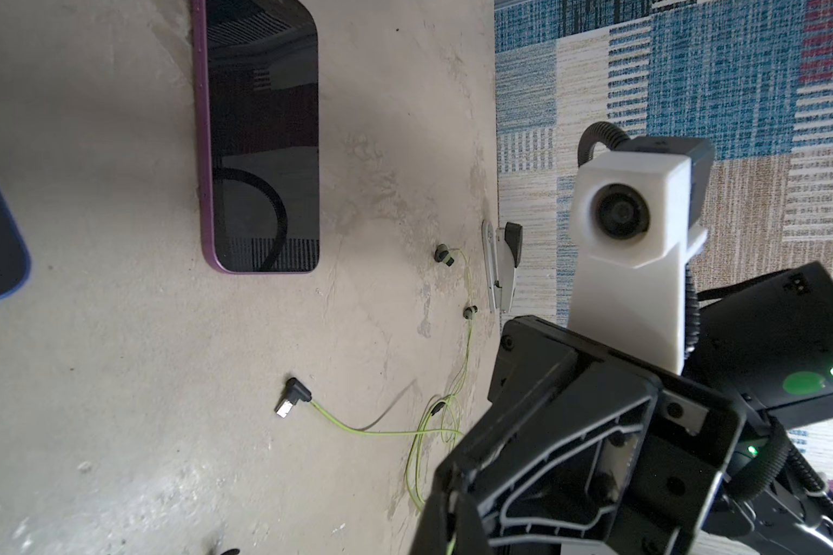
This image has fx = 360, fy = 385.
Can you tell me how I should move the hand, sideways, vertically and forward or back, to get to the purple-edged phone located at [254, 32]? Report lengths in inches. left: 4.1, then up: 4.8, then forward: 6.5
